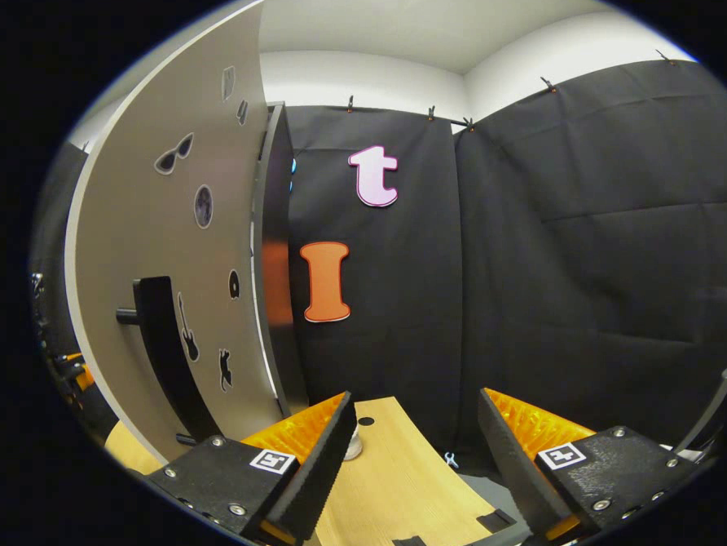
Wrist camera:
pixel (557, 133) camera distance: 57.7 cm
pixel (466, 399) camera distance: 104.4 cm
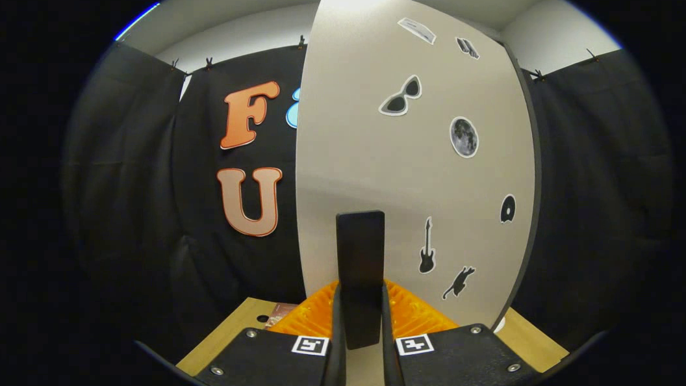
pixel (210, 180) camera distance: 82.7 cm
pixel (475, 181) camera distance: 20.3 cm
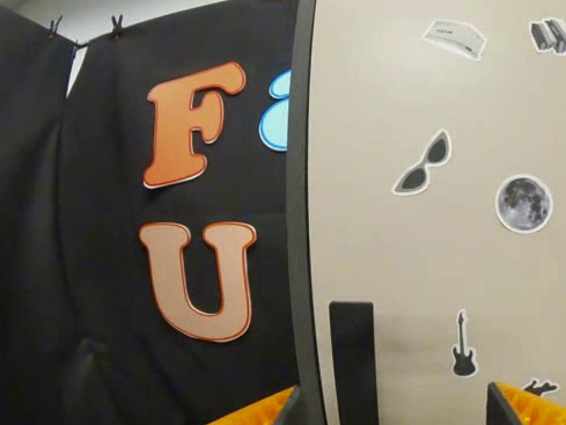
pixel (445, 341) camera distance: 24.8 cm
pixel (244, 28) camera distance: 91.3 cm
